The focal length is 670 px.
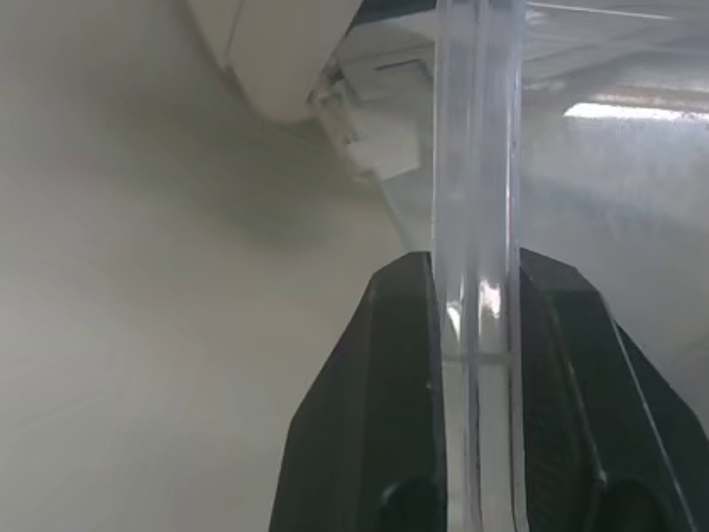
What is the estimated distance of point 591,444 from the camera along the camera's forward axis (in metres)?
0.060

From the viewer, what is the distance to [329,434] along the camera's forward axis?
2.62 inches

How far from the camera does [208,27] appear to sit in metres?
0.188

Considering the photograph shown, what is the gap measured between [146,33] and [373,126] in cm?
7.0

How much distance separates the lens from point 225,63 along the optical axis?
188 millimetres

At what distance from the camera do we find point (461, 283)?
0.089 metres

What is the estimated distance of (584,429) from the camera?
0.202 feet

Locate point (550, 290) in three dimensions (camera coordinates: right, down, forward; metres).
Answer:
(0.023, 0.003, 0.078)

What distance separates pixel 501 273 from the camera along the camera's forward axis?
8.7 cm

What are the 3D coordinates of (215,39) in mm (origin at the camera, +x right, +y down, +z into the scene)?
(-39, -63, 187)

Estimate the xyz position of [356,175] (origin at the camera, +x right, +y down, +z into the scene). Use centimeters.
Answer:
(0.1, -2.5, 18.3)

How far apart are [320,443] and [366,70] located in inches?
5.32

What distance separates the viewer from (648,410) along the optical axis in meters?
0.063

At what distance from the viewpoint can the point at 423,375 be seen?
6.8cm
